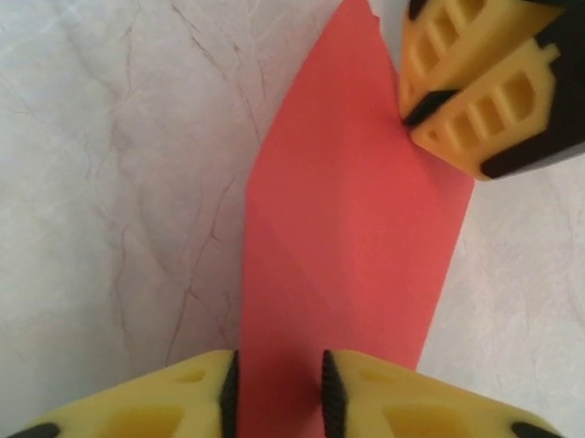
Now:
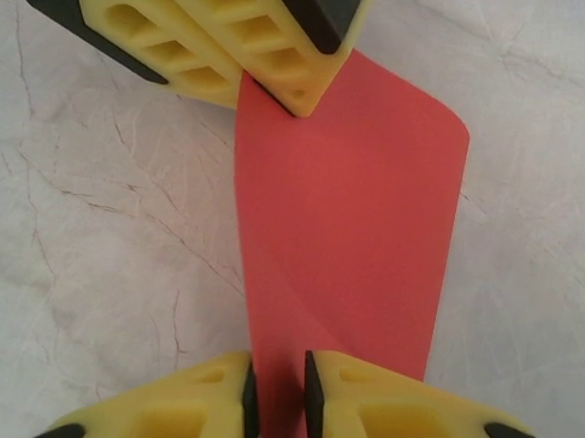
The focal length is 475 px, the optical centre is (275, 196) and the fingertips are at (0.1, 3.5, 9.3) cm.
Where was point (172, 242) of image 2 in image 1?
[248, 127]
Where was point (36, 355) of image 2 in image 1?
[78, 162]
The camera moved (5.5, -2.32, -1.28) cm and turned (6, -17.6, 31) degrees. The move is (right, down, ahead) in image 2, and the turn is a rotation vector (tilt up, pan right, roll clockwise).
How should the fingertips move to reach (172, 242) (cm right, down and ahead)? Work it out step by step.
In image 1: (248, 127)
Lens distortion: small
With the camera's turn undone = (248, 127) rotated by (-6, 17.6, -31) degrees = (370, 159)
Parallax in x = 370 - 172 = 198 px
Pixels from centre = 370 - 275 = 95 px
Depth = (focal length × move right - pixels from centre × move ahead) / parallax = (475 × 5.5 - 95 × (-1.28)) / 198 = (2612.5 - (-121.6)) / 198 = 2734.1 / 198 = 13.8 cm
Right of the camera = (x - centre x) × depth / focal length = (172 - 275) × 13.8 / 475 = -3.0 cm
Down from the camera = (y - centre y) × depth / focal length = (242 - 196) × 13.8 / 475 = 1.3 cm
Offset = (right, down, depth) - fingertips = (-3.0, 1.3, 13.8) - (0.1, 3.5, 9.3) = (-3.1, -2.2, 4.5) cm
Between the fingers? no
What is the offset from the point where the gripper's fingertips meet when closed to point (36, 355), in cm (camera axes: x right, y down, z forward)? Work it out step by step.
In image 1: (78, 162)
Lens distortion: small
With the camera's turn undone = (78, 162) rotated by (-6, 17.6, -31) degrees = (249, 273)
Parallax in x = 249 - 36 = 213 px
Pixels from centre = 249 - 275 = -26 px
Depth = (focal length × move right - pixels from centre × move ahead) / parallax = (475 × 5.5 - (-26) × (-1.28)) / 213 = (2612.5 - 33.28) / 213 = 2579.22 / 213 = 12.1 cm
Right of the camera = (x - centre x) × depth / focal length = (36 - 275) × 12.1 / 475 = -6.1 cm
Down from the camera = (y - centre y) × depth / focal length = (355 - 196) × 12.1 / 475 = 4.1 cm
Offset = (right, down, depth) - fingertips = (-6.1, 4.1, 12.1) - (0.1, 3.5, 9.3) = (-6.2, 0.6, 2.8) cm
Between the fingers? no
